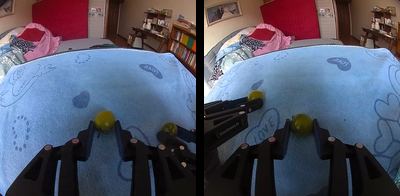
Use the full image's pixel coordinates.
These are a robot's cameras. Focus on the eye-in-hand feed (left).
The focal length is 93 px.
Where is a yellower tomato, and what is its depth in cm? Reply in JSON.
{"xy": [104, 122], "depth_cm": 11.2}
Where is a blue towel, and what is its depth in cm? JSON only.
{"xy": [120, 84], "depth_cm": 19.3}
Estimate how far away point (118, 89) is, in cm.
18.2
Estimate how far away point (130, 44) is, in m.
2.380
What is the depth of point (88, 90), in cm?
17.2
